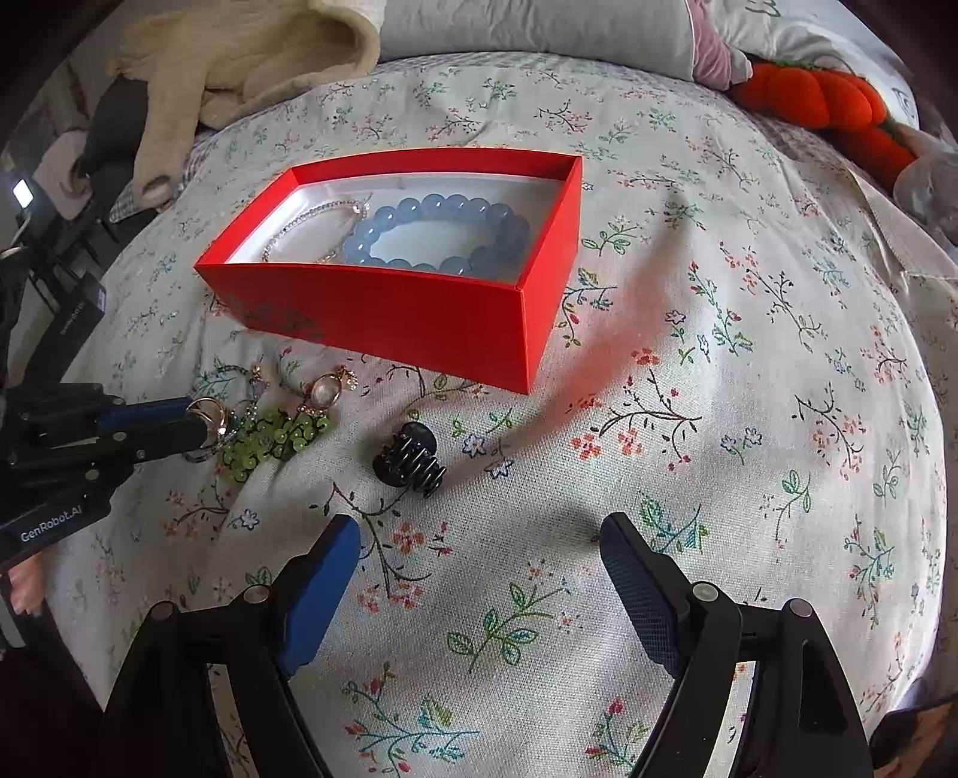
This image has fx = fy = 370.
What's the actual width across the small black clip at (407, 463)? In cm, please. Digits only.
2.2
